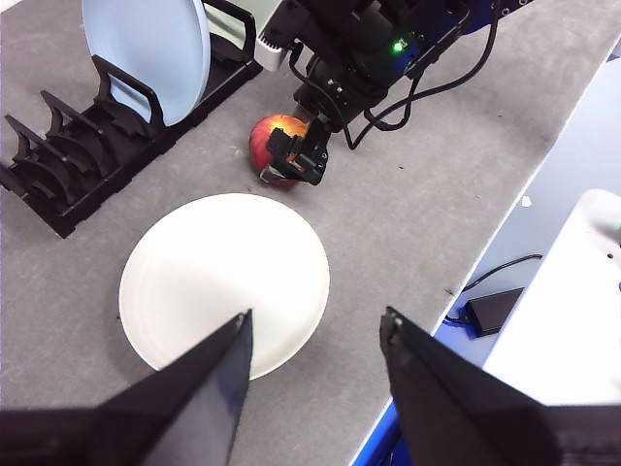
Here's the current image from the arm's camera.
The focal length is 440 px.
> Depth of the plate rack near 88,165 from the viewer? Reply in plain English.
Roughly 0.495 m from the viewpoint.
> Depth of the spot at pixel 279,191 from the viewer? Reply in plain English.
Roughly 0.513 m from the viewpoint.
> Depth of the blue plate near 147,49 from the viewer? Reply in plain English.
Roughly 0.511 m from the viewpoint.
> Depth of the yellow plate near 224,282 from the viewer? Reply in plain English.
Roughly 0.448 m from the viewpoint.
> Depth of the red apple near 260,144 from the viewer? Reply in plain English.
Roughly 0.470 m from the viewpoint.
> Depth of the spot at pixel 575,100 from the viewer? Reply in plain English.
Roughly 0.583 m from the viewpoint.
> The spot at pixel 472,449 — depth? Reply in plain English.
I'd say 0.075 m.
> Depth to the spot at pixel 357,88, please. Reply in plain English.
The depth is 0.398 m.
